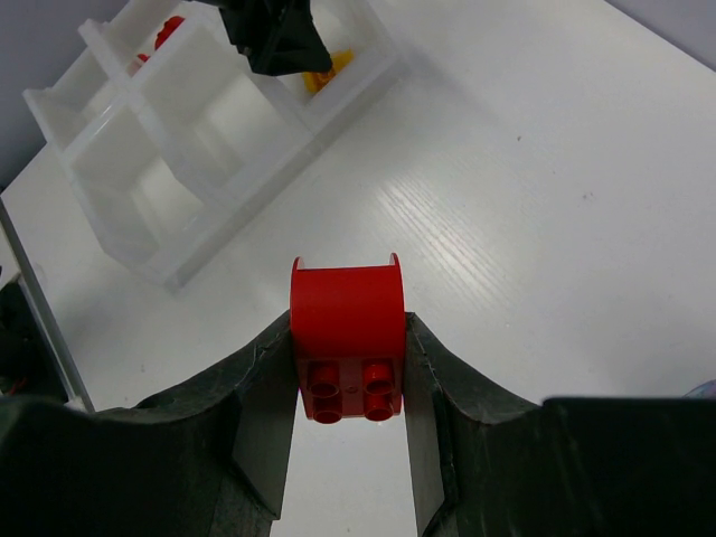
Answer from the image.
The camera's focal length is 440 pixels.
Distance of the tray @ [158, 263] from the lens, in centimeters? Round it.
48 centimeters from the camera.

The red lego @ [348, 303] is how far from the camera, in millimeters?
Close to 125 millimeters.

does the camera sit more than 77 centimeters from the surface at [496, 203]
no

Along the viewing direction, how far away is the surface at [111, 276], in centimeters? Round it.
That's 55 centimeters.

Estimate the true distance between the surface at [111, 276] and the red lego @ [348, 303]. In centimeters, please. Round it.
53 centimeters

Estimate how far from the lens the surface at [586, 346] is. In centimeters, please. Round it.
Estimated at 36 centimeters.

